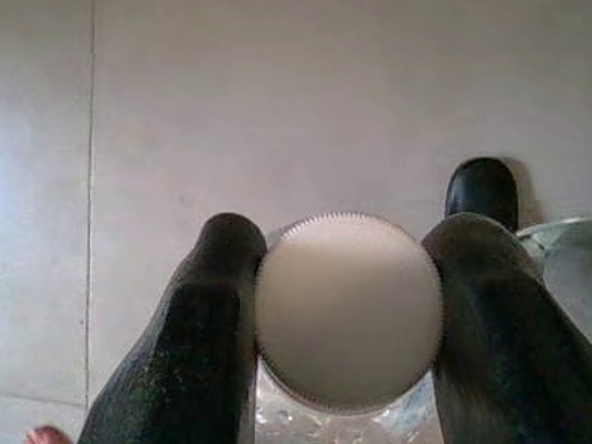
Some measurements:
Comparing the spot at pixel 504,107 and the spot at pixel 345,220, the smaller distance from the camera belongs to the spot at pixel 345,220.
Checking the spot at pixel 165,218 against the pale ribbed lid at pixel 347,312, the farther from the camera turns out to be the spot at pixel 165,218.
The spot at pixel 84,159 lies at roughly 28 inches from the camera.
